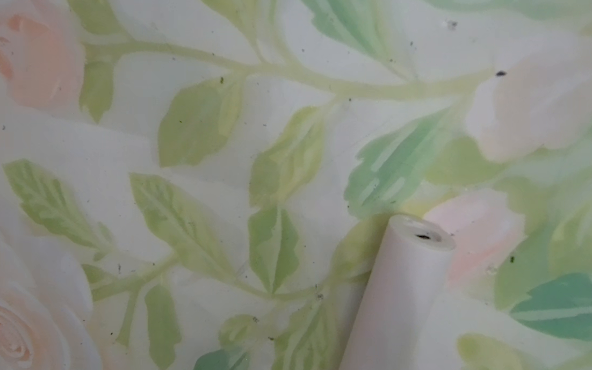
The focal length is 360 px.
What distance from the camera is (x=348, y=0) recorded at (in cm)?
12.4

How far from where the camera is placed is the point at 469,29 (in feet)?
0.37

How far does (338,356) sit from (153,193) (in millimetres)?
106

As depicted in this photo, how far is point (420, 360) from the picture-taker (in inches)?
5.63

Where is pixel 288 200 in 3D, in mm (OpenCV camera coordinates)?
(-2, 6, 148)

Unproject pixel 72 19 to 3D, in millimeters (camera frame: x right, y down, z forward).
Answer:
(-88, -61, 163)

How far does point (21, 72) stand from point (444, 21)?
178 mm

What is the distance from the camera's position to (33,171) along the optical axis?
0.624 ft

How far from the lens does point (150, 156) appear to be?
16.6cm

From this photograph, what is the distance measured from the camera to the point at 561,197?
11.2 centimetres

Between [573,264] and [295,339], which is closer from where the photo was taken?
[573,264]

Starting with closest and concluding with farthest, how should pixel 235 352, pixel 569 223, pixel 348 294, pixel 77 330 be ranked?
pixel 569 223, pixel 348 294, pixel 235 352, pixel 77 330

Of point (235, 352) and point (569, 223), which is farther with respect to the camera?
point (235, 352)

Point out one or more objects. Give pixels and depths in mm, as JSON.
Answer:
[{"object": "electric toothbrush", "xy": [391, 326], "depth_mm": 121}]

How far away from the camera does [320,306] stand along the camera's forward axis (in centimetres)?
15.4

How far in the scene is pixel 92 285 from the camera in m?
0.20

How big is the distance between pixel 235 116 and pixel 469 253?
4.02 inches

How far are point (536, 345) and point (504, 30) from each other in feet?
0.35
